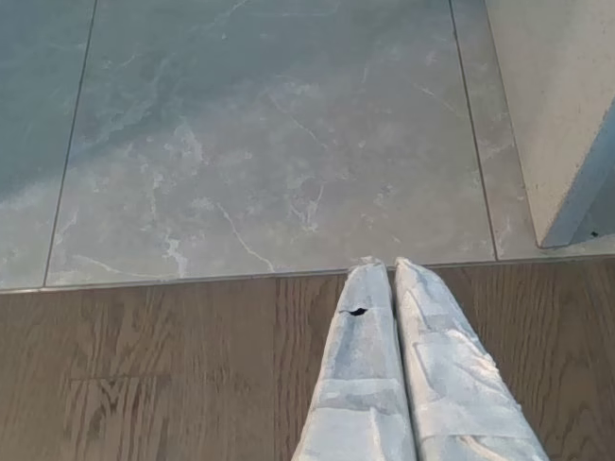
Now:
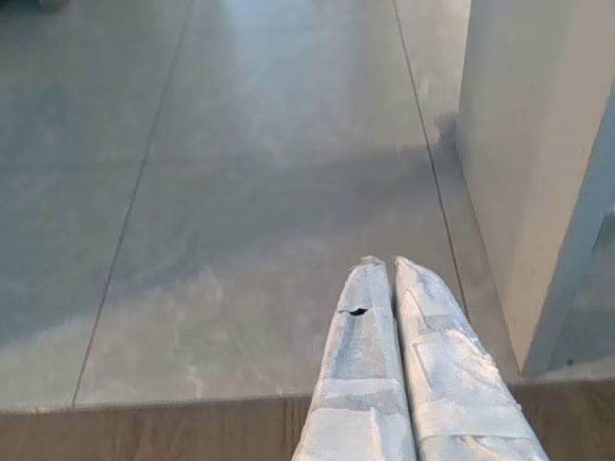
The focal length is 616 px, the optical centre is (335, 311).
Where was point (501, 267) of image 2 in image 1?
[524, 121]
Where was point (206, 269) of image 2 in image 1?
[182, 122]
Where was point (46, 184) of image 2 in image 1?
out of view
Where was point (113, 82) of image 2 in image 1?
out of view
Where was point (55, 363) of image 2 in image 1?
[19, 237]
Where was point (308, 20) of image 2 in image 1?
out of view
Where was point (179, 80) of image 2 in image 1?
out of view
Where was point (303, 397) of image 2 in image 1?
[298, 275]
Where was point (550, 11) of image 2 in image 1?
out of view
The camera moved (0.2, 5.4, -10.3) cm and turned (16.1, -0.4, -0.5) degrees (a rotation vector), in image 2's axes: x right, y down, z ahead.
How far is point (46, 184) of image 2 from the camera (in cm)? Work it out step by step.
Match in image 1: out of view, so can't triangulate
Depth by eye ≈ 129.2 cm
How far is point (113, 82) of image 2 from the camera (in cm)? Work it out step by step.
Match in image 1: out of view, so can't triangulate
Depth by eye ≈ 158.0 cm
